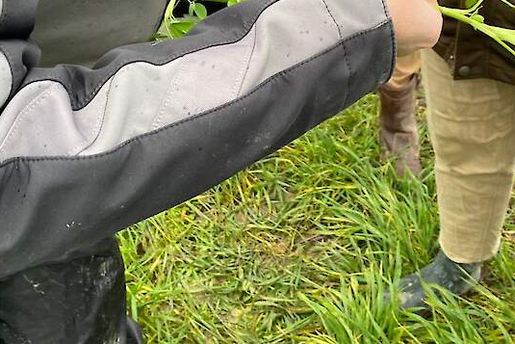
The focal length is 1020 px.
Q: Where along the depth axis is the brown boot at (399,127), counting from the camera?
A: 2.182 m
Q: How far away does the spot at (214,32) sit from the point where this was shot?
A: 1.055 m
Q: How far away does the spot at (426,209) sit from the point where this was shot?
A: 2.006 m
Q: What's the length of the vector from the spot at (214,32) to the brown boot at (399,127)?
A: 1.177 m
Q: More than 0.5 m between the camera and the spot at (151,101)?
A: yes
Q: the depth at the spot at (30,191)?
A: 0.937 m
